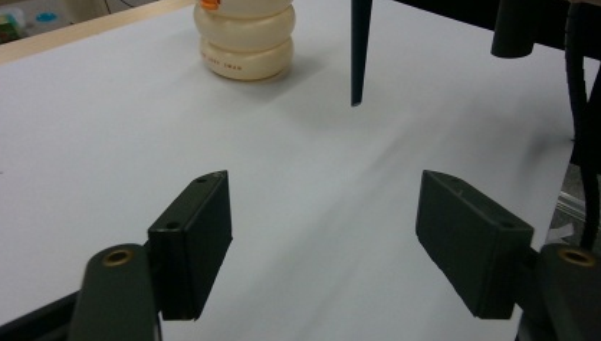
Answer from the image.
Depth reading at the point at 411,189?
~25.3 centimetres.
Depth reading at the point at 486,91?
~36.5 centimetres.
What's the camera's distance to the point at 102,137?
~26.6 centimetres.
